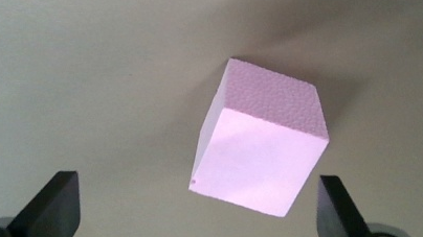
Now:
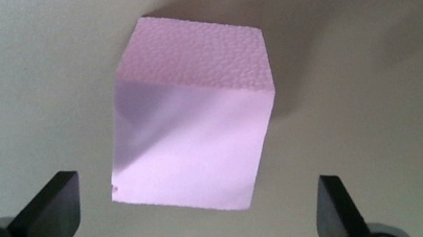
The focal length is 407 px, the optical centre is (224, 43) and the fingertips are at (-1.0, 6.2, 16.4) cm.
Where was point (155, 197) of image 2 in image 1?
[220, 194]
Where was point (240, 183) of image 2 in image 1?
[284, 197]
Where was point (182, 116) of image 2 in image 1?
[260, 142]
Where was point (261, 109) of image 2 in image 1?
[316, 149]
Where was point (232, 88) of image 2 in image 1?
[301, 131]
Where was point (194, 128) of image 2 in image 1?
[264, 152]
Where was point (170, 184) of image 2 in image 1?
[234, 187]
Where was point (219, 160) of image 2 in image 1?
[275, 177]
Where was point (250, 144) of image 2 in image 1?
[301, 171]
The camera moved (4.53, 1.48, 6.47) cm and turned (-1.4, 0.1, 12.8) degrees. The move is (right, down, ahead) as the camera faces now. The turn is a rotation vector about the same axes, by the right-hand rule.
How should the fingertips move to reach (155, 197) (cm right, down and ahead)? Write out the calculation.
In image 1: (220, 194)
Lens distortion: small
Corrected for the turn = (220, 194) rotated by (1.4, -0.1, -12.8) degrees = (251, 180)
Parallax in x = 251 - 155 = 96 px
Pixels from centre = 251 - 224 = 27 px
Depth = (focal length * move right - pixels from centre * move ahead) / parallax = (407 * 4.53 - 27 * 6.47) / 96 = (1843.71 - 174.69) / 96 = 1669.02 / 96 = 17.4 cm
Right of the camera = (x - centre x) * depth / focal length = (155 - 224) * 17.4 / 407 = -2.9 cm
Down from the camera = (y - centre y) * depth / focal length = (197 - 43) * 17.4 / 407 = 6.6 cm
From the fingertips = (right, down, depth) - fingertips = (-2.9, 6.6, 17.4) - (-1.0, 6.2, 16.4) = (-1.9, 0.4, 1.0) cm
Between the fingers? maybe
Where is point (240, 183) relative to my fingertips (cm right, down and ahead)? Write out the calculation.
In image 1: (284, 197)
Lens distortion: small
Corrected for the turn = (284, 197) rotated by (1.4, -0.1, -12.8) degrees = (314, 169)
Parallax in x = 314 - 240 = 74 px
Pixels from centre = 314 - 224 = 90 px
Depth = (focal length * move right - pixels from centre * move ahead) / parallax = (407 * 4.53 - 90 * 6.47) / 74 = (1843.71 - 582.3) / 74 = 1261.41 / 74 = 17.0 cm
Right of the camera = (x - centre x) * depth / focal length = (240 - 224) * 17.0 / 407 = 0.7 cm
Down from the camera = (y - centre y) * depth / focal length = (183 - 43) * 17.0 / 407 = 5.8 cm
From the fingertips = (right, down, depth) - fingertips = (0.7, 5.8, 17.0) - (-1.0, 6.2, 16.4) = (1.7, -0.4, 0.6) cm
Between the fingers? maybe
